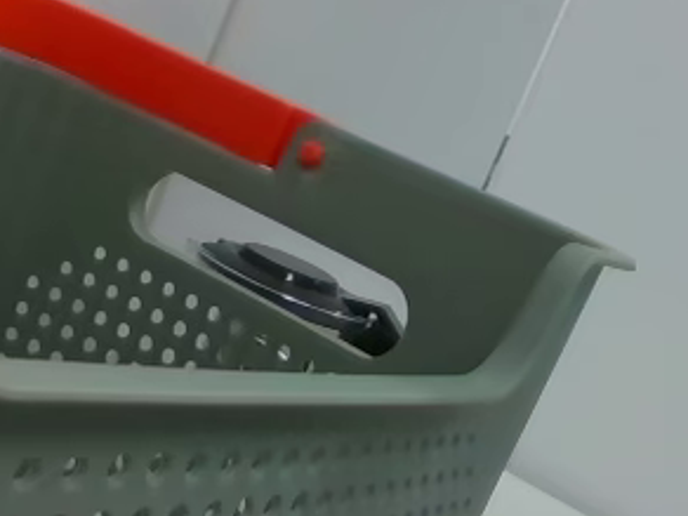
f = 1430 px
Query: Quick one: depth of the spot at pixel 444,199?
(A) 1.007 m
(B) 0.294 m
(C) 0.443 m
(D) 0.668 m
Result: (C)
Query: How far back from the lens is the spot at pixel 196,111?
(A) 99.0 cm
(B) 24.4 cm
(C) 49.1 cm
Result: (C)
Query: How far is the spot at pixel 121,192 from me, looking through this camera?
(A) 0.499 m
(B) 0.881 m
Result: (A)
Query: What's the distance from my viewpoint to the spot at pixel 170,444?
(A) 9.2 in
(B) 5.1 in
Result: (A)
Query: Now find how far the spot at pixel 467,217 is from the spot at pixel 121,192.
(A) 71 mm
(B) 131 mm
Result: (B)
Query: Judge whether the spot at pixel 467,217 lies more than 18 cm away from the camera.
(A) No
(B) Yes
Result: (B)
